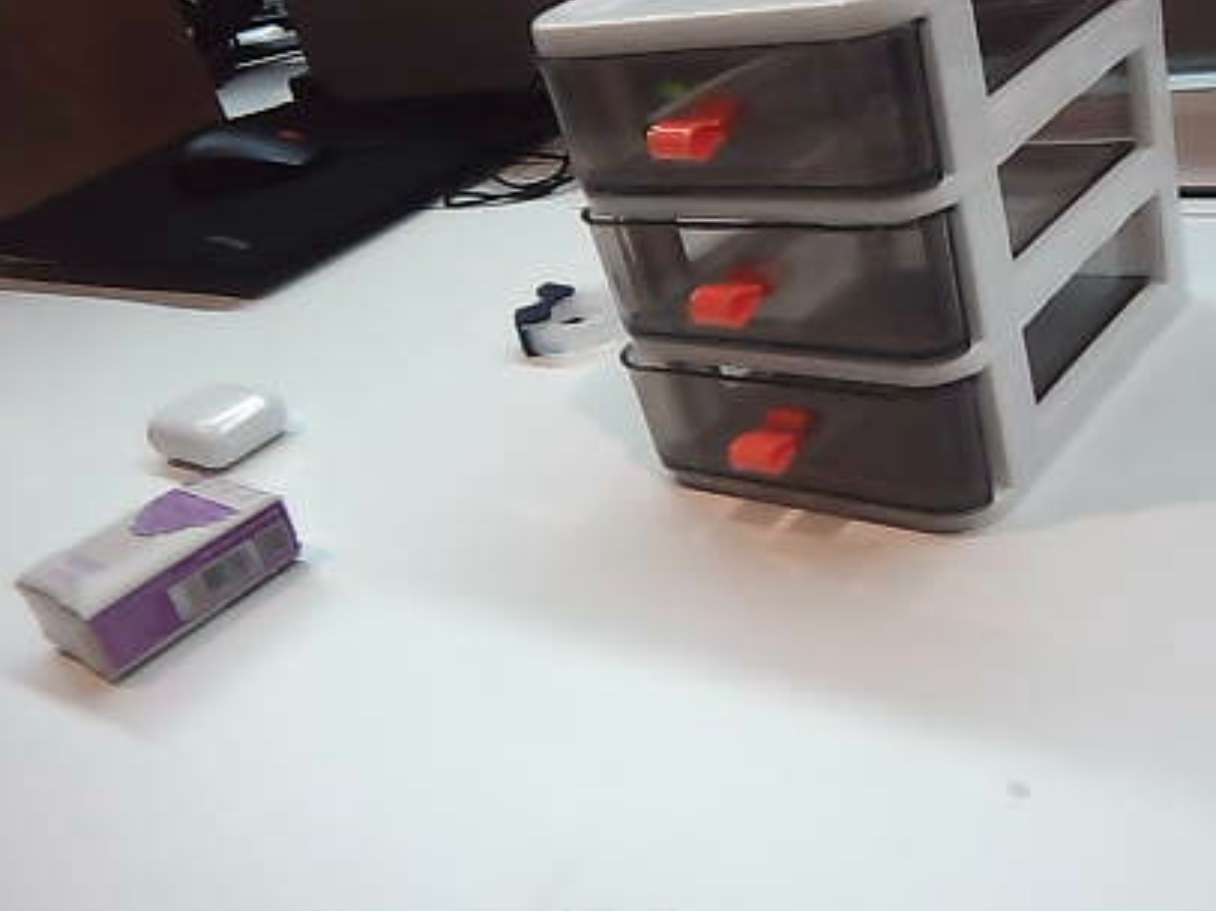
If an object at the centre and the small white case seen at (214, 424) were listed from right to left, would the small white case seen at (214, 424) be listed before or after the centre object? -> after
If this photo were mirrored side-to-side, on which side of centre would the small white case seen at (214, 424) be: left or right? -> right
